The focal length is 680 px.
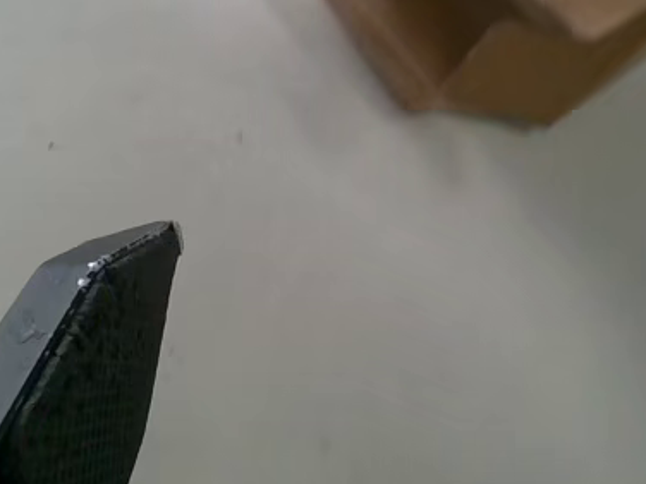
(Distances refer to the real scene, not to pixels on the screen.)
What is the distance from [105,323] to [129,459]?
1.9 centimetres

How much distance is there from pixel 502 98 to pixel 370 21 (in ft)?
0.154

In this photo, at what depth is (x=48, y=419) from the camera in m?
0.064

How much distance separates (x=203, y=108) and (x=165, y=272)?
0.088m

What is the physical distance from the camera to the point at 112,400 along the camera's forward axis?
7.6 centimetres

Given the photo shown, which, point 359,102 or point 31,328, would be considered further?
point 359,102

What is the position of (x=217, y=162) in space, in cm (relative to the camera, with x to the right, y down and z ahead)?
(-2.6, -2.0, 17.1)

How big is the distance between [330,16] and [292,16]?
0.013 metres

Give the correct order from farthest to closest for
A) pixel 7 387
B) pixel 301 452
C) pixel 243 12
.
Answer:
pixel 243 12
pixel 301 452
pixel 7 387

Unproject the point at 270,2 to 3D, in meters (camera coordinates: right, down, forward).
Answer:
(-0.016, -0.072, 0.199)

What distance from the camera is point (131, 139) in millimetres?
162

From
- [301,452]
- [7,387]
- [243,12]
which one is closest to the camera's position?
[7,387]

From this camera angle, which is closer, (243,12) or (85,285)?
(85,285)

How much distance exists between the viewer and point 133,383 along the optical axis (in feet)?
0.271

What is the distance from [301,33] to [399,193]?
0.057 metres

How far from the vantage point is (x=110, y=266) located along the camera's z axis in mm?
76

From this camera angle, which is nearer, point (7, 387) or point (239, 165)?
point (7, 387)

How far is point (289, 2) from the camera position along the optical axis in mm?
203

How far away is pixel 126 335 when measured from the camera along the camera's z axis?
0.262 ft

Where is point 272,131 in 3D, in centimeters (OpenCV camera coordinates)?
(-1.3, -3.0, 18.2)

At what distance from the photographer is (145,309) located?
8.7 centimetres

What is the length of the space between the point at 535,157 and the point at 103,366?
6.93 inches

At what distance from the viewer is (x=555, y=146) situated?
22.3 centimetres
